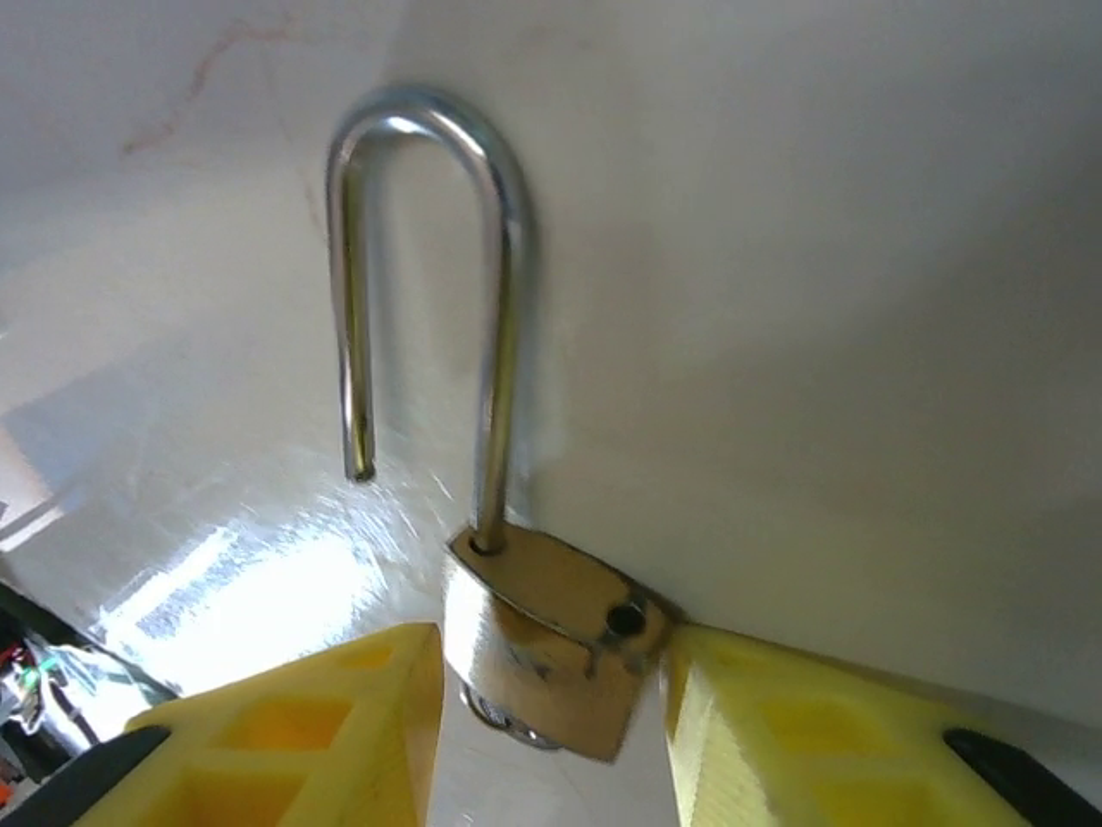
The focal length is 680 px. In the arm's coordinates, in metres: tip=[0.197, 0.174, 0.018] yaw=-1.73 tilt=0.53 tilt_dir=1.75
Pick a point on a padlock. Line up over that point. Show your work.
Padlock: at (555, 634)
Spot straight below the gripper: (557, 656)
Gap right in the image ≈ 0.002 m
Gap up in the image ≈ 0.012 m
Image right, in the arm's axes = (cos(yaw), sin(yaw)) = (cos(-1.73), sin(-1.73)) = (-0.159, -0.987)
Image up, in the arm's axes = (-sin(yaw), cos(yaw)) = (0.987, -0.159)
Move = gap right × image right + gap up × image up = 0.002 × (-0.159, -0.987) + 0.012 × (0.987, -0.159) = (0.012, -0.004) m
Goal = tip + move = (0.197, 0.174) + (0.012, -0.004) = (0.209, 0.170) m
Length of the move = √(0.012² + (-0.004)²) = 0.013 m
Already lined up (within 0.02 m)? 0.013 < 0.02, so yes
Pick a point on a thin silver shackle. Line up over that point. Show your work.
Thin silver shackle: at (501, 259)
Spot straight below the gripper: (557, 656)
Gap right in the image ≈ -0.011 m
Gap up in the image ≈ 0.054 m
Image right, in the arm's axes = (cos(yaw), sin(yaw)) = (cos(-1.73), sin(-1.73)) = (-0.159, -0.987)
Image up, in the arm's axes = (-sin(yaw), cos(yaw)) = (0.987, -0.159)
Move = gap right × image right + gap up × image up = -0.011 × (-0.159, -0.987) + 0.054 × (0.987, -0.159) = (0.055, 0.002) m
Goal = tip + move = (0.197, 0.174) + (0.055, 0.002) = (0.252, 0.176) m
Length of the move = √(0.055² + 0.002²) = 0.055 m
Already lined up (within 0.02 m)? 0.055 ≥ 0.02, so no
